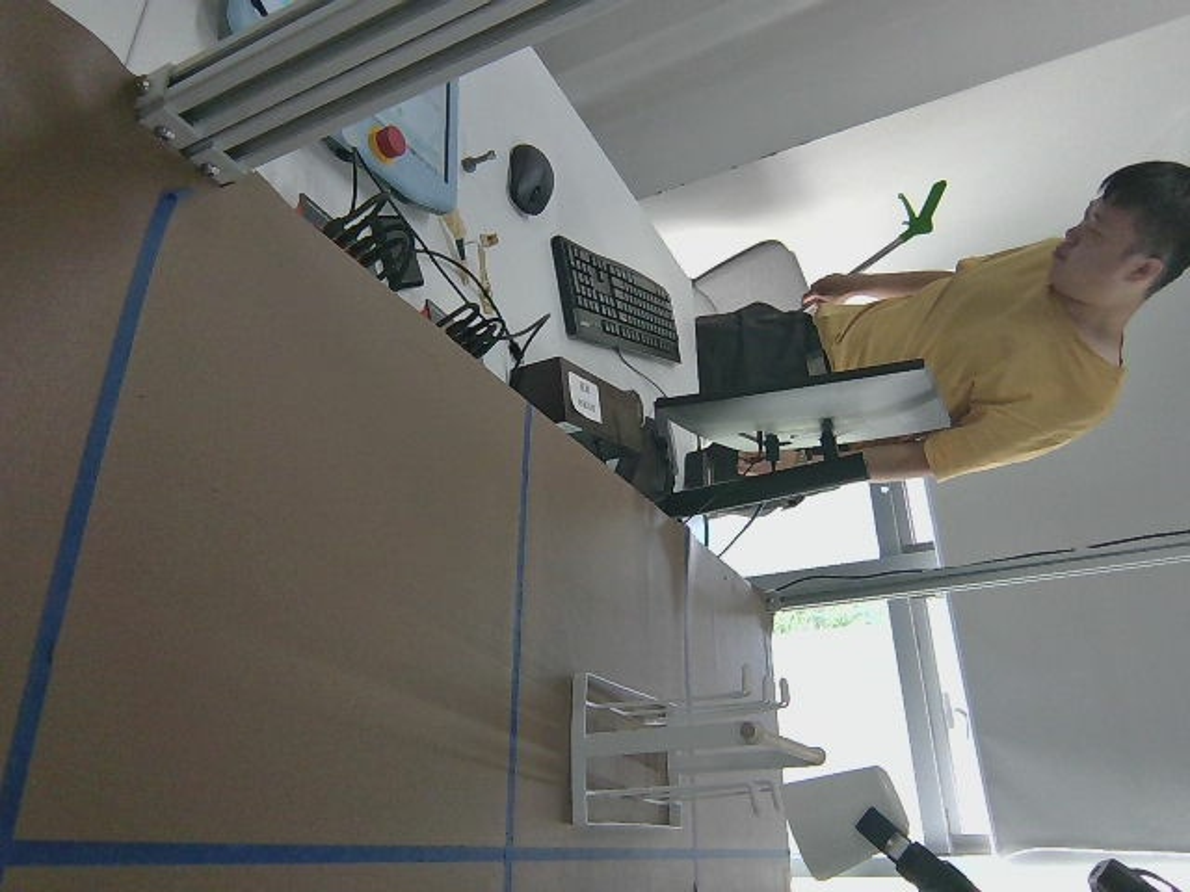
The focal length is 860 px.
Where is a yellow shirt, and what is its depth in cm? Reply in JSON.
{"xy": [1027, 389], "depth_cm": 153.1}
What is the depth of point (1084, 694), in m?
2.252
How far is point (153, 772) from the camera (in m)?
0.417
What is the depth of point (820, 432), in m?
1.240
